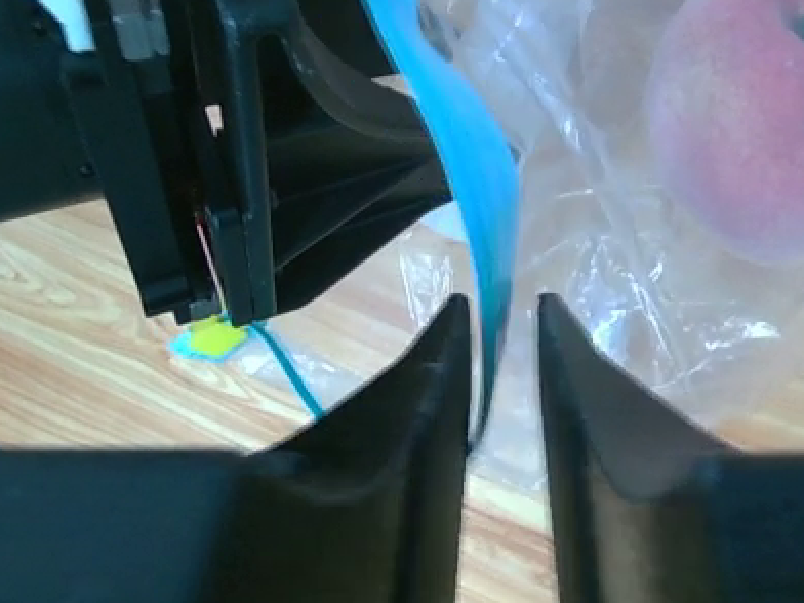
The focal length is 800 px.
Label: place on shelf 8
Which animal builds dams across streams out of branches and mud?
The beaver
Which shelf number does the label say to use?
Shelf 8
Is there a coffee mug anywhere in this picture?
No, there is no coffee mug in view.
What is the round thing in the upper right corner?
A pinkish-red peach
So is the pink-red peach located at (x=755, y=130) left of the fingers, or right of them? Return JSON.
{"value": "right"}
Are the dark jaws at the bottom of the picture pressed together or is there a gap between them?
There is a gap between the two jaws.
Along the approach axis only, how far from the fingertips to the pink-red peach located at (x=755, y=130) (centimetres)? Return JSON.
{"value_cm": 9.1}
